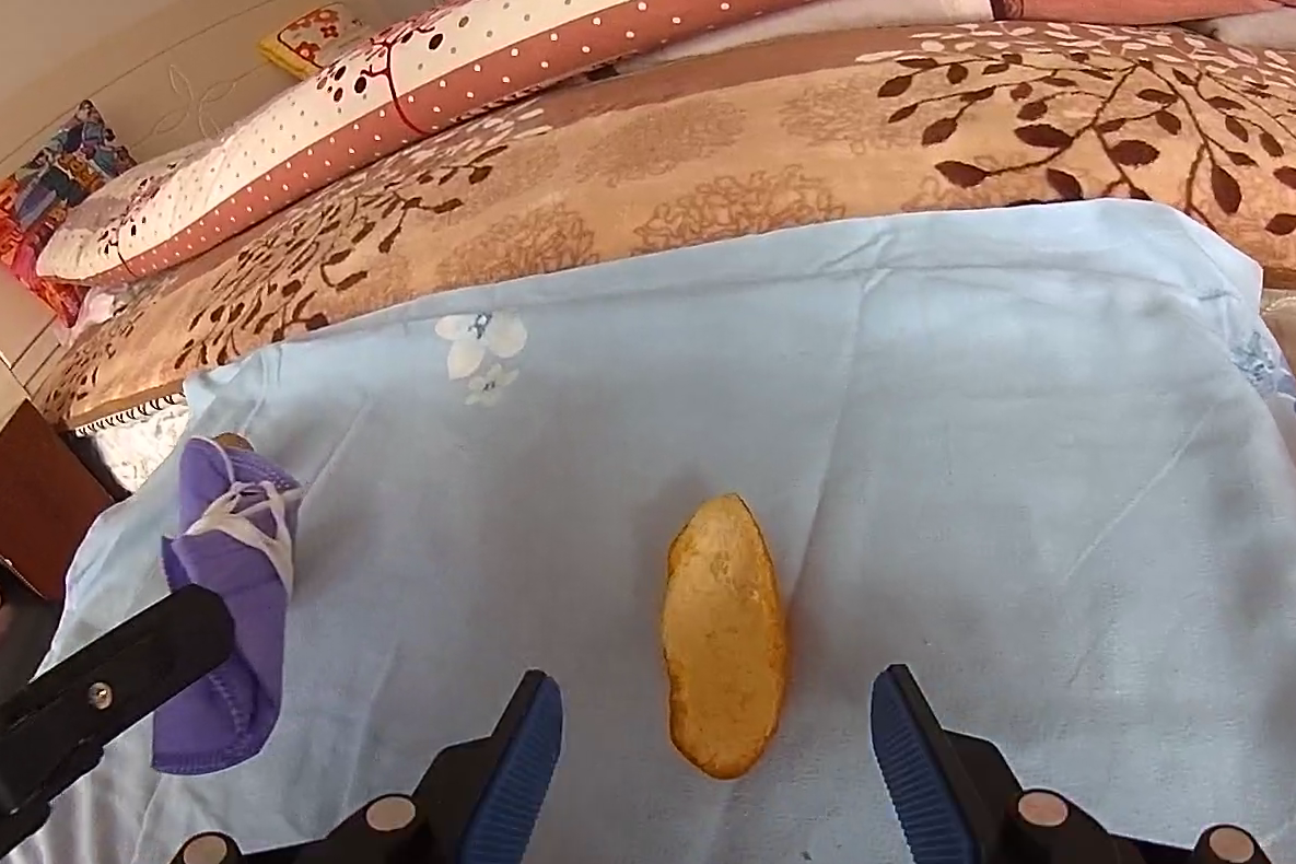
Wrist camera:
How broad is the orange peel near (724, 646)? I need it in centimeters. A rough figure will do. 3
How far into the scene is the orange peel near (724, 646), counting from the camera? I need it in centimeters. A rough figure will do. 13
